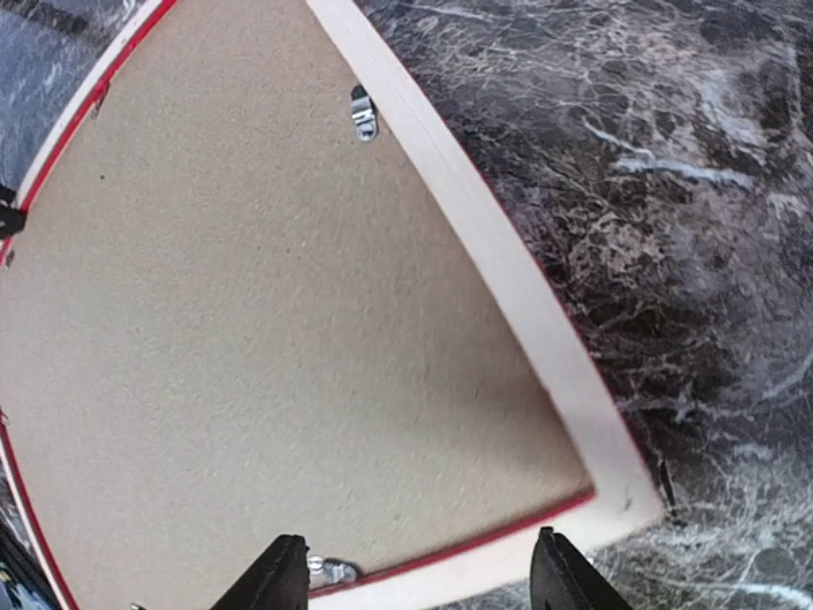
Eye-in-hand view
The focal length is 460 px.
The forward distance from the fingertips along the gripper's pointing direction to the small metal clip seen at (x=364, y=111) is 11 cm.
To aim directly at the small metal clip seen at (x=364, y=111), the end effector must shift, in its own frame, up.
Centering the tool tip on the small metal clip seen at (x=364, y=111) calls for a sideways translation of 2 cm to the left.
